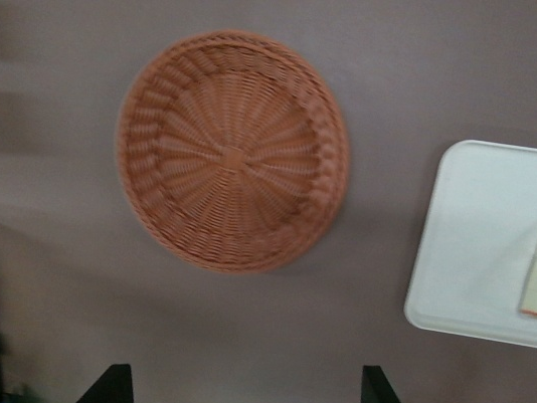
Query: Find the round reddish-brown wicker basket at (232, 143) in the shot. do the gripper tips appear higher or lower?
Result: The gripper tips are lower in the shot.
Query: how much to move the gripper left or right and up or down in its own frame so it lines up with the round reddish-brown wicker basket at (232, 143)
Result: It's 47 mm left and 128 mm up.
